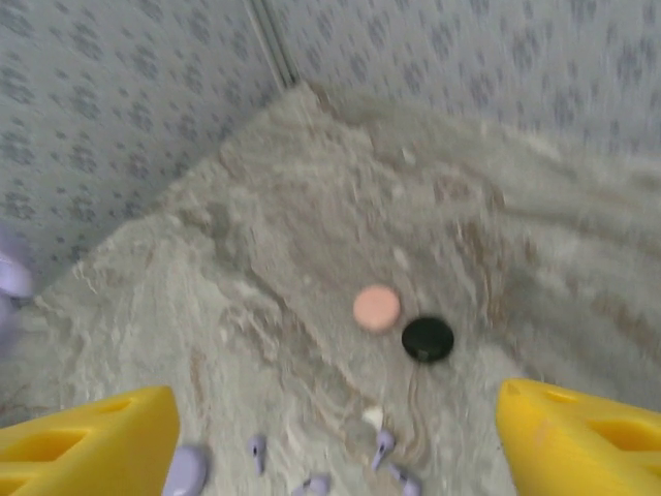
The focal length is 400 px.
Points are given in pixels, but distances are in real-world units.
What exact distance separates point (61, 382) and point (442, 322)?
1.522 feet

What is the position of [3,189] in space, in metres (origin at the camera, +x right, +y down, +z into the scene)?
(-0.481, -0.086, 0.585)

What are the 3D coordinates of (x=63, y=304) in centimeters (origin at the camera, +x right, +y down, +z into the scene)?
(-39.3, 8.2, 58.4)

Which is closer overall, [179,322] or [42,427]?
[42,427]

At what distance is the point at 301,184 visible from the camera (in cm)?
60.2

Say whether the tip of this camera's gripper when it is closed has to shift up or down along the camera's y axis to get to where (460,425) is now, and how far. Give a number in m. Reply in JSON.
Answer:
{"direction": "down", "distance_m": 0.116}

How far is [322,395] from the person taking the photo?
0.39 meters

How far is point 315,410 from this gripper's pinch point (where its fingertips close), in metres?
0.32

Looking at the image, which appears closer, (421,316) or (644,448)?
(644,448)

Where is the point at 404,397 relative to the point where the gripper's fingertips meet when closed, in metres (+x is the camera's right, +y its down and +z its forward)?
(0.066, 0.102, 0.278)

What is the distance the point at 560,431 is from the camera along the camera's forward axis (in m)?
0.07

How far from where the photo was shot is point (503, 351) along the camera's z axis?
0.37 m

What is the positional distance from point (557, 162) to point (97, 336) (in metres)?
0.63

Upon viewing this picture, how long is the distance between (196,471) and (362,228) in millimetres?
317

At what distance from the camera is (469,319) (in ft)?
1.31

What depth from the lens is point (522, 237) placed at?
441mm

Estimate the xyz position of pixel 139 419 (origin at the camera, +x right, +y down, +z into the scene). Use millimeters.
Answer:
(-37, 33, 78)

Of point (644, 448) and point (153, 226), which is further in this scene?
point (153, 226)

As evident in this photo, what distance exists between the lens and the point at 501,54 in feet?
1.68

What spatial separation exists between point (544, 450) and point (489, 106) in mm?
589

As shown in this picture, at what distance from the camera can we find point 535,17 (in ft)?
1.48

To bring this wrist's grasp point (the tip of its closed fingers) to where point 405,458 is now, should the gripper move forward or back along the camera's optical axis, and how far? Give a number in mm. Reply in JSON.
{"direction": "forward", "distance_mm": 246}

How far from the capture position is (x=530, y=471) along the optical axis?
0.262 ft

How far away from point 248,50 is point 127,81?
0.24 m

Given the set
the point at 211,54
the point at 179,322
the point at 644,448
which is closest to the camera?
the point at 644,448

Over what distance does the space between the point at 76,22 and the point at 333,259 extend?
502mm

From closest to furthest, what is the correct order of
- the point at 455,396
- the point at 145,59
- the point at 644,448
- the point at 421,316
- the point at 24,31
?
the point at 644,448 < the point at 455,396 < the point at 421,316 < the point at 24,31 < the point at 145,59
